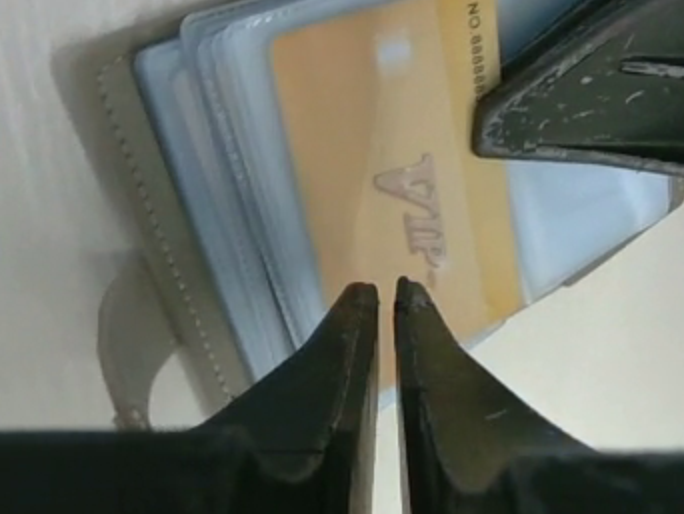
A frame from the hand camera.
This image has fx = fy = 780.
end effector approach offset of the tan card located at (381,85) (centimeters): 4.3
